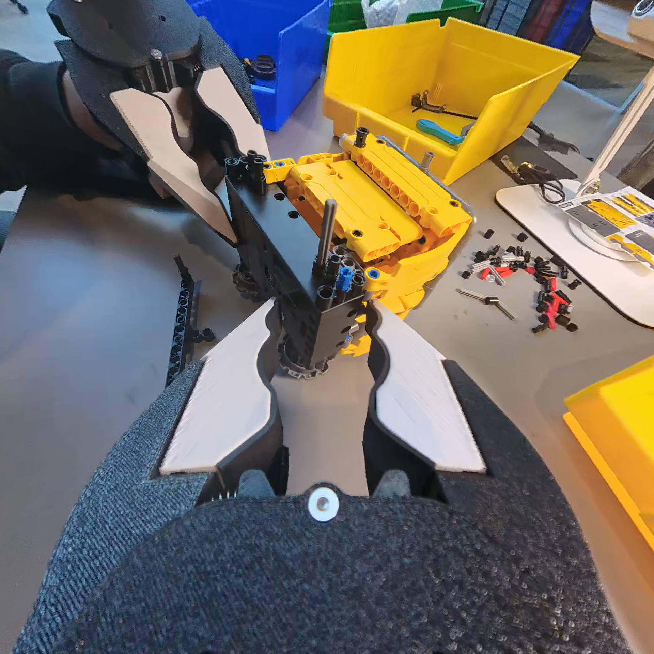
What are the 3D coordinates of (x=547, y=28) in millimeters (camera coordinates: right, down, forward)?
(2666, -3605, 3317)

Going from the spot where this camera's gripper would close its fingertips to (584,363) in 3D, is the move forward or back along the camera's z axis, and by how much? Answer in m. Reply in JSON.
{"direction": "forward", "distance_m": 0.074}

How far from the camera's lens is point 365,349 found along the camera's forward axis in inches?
7.81

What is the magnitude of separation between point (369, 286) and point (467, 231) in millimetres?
65

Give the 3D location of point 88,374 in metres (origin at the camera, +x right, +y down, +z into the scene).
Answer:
(-0.161, 0.032, 0.185)

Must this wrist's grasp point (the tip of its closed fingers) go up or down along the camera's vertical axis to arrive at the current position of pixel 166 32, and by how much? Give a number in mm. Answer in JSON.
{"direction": "up", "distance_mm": 161}

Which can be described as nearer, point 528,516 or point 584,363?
point 528,516

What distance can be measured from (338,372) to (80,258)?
0.245 meters

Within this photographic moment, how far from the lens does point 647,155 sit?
5.558 ft

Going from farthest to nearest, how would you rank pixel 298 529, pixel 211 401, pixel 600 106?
pixel 600 106 → pixel 211 401 → pixel 298 529

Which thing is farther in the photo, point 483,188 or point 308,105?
point 308,105

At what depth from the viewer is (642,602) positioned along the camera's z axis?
146 millimetres

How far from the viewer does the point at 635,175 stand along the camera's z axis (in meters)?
1.738

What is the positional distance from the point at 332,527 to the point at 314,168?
0.162m

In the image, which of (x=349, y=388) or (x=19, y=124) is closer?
(x=349, y=388)

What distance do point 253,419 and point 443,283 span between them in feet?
0.790

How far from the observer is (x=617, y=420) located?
149mm

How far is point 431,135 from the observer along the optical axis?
16.90 inches

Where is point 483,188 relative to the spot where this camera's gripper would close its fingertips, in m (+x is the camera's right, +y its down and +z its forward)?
(0.208, -0.170, 0.212)

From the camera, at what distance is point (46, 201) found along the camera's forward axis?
0.273 m

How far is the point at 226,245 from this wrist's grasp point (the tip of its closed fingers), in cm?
16.0

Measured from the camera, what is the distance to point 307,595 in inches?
1.62

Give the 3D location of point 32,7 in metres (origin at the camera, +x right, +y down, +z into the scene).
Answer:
(-2.814, -3.055, 2.625)

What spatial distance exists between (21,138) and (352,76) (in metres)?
0.372

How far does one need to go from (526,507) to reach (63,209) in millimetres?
397

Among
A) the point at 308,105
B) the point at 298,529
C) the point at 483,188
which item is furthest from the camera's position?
the point at 308,105

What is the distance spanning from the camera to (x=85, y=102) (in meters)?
0.150
